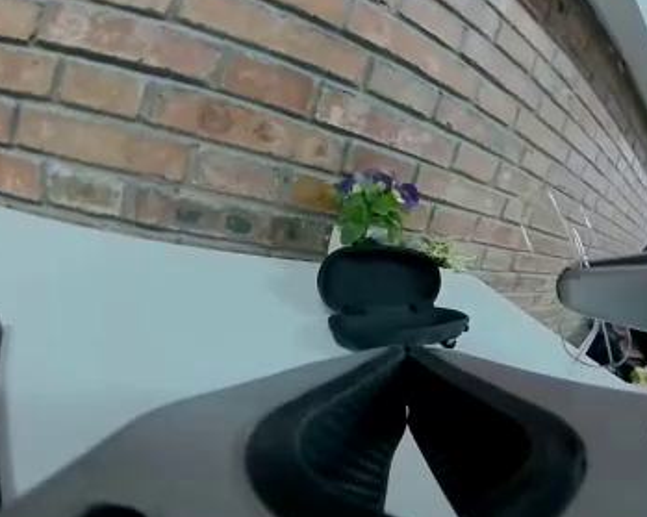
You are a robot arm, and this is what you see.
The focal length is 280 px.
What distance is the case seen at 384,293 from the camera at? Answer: 32.4 cm.
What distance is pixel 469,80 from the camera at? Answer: 34.1 cm.
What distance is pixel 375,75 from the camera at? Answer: 31.4 cm.
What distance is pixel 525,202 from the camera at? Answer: 49.8 cm.
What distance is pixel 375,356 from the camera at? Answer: 10.4 cm.
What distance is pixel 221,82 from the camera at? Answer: 28.4 cm.
